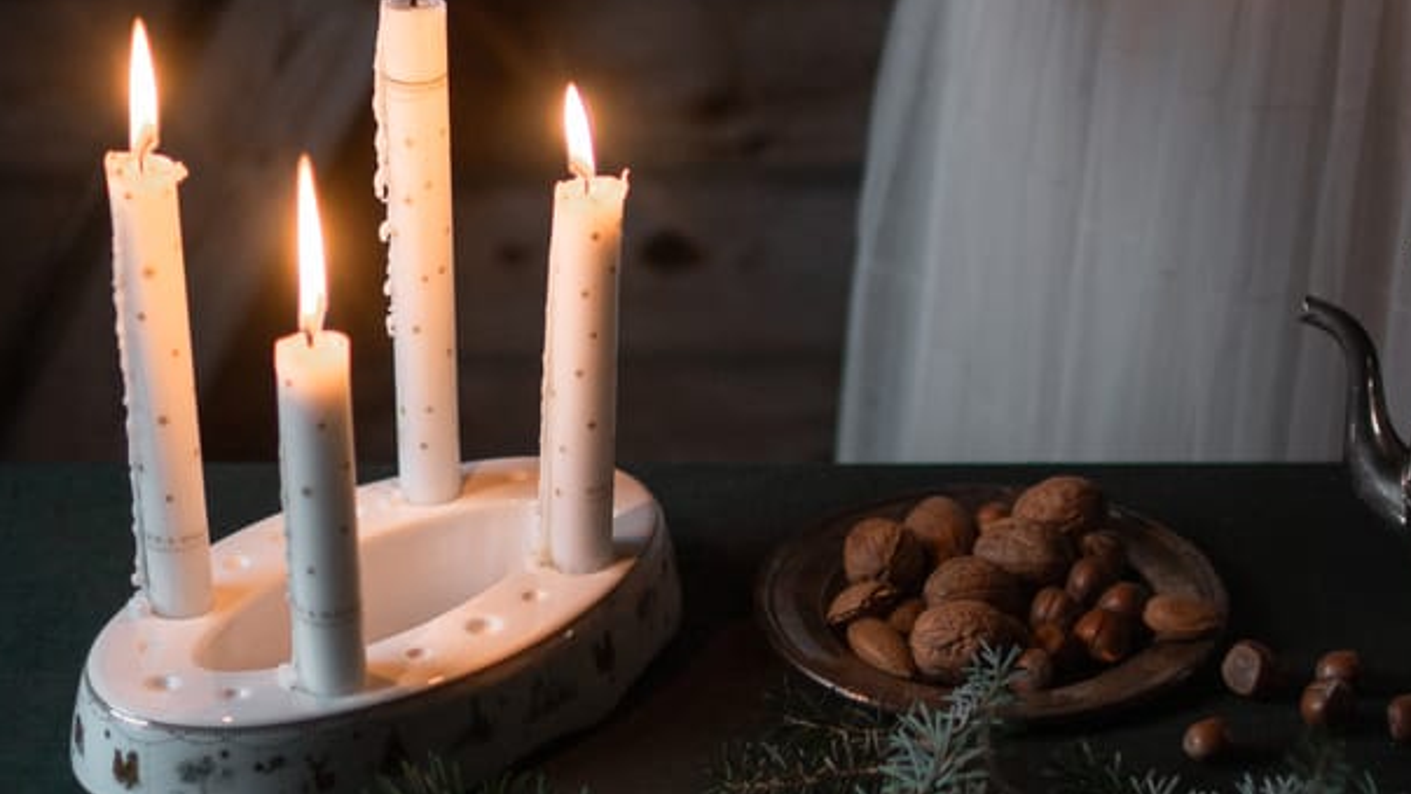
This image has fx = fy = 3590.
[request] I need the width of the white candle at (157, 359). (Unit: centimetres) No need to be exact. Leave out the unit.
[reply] 2
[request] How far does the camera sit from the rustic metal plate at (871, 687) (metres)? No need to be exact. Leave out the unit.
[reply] 1.22
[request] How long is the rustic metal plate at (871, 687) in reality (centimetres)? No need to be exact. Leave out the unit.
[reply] 16
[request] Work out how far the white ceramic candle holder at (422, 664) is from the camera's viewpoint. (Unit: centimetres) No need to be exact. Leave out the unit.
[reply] 119
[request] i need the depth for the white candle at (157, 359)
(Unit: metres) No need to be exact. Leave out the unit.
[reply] 1.19
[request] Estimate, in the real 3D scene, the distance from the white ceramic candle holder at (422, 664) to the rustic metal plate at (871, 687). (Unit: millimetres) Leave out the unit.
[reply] 154
